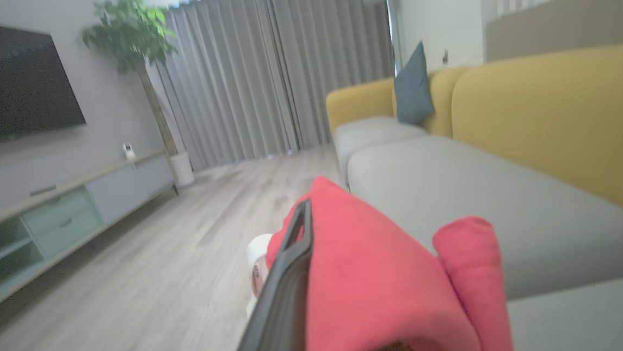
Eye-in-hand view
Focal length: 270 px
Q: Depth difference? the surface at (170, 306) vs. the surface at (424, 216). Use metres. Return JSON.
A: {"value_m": 0.45}
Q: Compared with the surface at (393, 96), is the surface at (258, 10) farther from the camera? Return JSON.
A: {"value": true}
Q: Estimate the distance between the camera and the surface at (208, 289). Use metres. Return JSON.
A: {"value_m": 1.18}
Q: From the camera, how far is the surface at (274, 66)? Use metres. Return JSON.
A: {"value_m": 3.42}
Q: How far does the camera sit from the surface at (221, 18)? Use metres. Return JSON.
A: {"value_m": 3.31}
